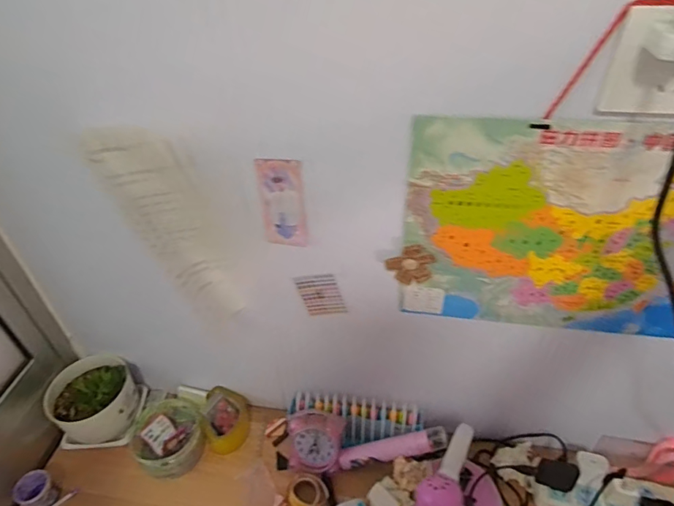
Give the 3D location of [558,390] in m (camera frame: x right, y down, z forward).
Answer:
(0.365, 0.227, 0.743)

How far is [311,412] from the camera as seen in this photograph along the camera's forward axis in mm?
789

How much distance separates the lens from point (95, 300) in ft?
2.87

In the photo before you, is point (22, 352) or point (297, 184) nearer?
point (297, 184)

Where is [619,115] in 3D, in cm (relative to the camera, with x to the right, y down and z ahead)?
(26.0, -12.6, 41.6)

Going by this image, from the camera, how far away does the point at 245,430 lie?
86.0cm

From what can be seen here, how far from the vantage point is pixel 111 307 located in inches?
35.28

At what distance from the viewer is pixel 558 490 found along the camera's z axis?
27.87 inches

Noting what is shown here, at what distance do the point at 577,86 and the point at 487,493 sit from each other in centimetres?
62.2

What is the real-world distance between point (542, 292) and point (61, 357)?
0.82 metres

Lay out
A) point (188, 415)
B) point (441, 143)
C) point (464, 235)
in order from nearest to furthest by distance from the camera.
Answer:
1. point (441, 143)
2. point (464, 235)
3. point (188, 415)

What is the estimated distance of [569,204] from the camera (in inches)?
18.97

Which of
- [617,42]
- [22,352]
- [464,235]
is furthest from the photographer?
[22,352]

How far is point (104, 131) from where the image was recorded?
1.810ft

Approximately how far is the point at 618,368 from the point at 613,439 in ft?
0.42

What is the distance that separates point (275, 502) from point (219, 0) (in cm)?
78.8

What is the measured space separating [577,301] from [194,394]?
67.4 centimetres

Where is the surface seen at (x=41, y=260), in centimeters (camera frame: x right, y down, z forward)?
(-51.9, 1.3, 79.3)

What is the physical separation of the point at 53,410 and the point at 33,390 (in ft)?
0.18

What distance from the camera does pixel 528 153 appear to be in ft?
1.49

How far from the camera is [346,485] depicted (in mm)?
765

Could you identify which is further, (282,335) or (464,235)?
(282,335)

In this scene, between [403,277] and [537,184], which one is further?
[403,277]
